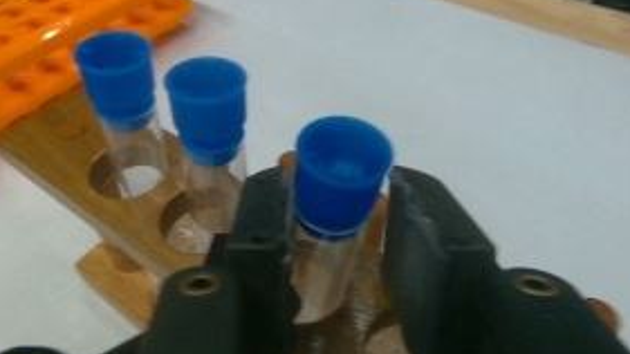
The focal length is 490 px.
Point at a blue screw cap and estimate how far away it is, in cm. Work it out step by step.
Location: (115, 54)
Edge pixels: (111, 31), (119, 130)
Span in pixels = sqrt((119 - 111)^2 + (130 - 31)^2) = 99 px
True span ≈ 2.2 cm
Distance = focal length * true span / span in pixels = 490 * 2.2 / 99 = 10.9 cm
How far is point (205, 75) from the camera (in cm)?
9.9
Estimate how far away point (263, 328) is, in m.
0.074
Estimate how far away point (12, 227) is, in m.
0.235
